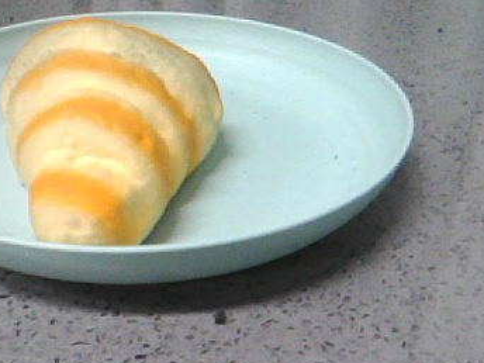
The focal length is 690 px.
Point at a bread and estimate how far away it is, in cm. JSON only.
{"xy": [111, 110], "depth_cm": 21.8}
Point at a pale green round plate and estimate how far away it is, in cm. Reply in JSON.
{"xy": [318, 124], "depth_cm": 29.4}
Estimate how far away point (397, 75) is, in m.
0.35
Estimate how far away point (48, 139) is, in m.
0.22
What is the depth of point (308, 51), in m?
0.32
